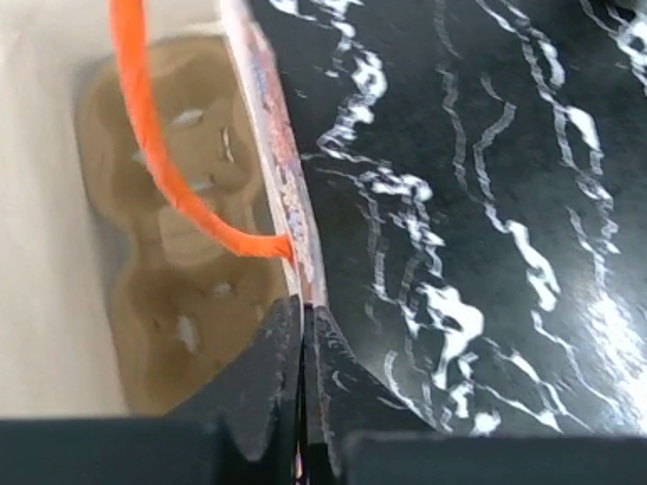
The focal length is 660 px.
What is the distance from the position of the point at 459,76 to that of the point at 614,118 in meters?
0.090

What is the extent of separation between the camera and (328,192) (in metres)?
0.391

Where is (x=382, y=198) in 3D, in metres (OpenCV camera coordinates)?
(0.035, -0.026, 0.386)

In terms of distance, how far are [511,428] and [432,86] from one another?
0.201m

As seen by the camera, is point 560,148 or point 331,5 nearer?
point 560,148

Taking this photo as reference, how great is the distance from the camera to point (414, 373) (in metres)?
0.377

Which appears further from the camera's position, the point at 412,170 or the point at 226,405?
the point at 412,170

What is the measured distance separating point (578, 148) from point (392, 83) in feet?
0.372

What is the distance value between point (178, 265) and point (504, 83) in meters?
0.214

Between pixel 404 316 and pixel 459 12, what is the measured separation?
0.182m

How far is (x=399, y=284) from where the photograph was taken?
15.02 inches

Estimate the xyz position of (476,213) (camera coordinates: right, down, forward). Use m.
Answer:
(0.088, -0.016, 0.378)

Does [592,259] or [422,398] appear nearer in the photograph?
[422,398]

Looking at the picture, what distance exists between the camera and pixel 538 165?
374mm

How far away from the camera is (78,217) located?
334 mm

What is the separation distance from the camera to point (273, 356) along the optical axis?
11.0 cm

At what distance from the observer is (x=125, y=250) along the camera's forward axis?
0.360 metres

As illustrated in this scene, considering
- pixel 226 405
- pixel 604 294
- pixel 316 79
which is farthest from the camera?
pixel 316 79

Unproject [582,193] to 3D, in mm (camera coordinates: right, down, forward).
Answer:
(146, -28, 369)

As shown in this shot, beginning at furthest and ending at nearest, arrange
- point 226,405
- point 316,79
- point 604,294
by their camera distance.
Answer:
point 316,79, point 604,294, point 226,405

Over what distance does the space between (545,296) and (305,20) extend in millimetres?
217

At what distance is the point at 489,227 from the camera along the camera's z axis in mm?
376

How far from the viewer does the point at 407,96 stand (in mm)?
388
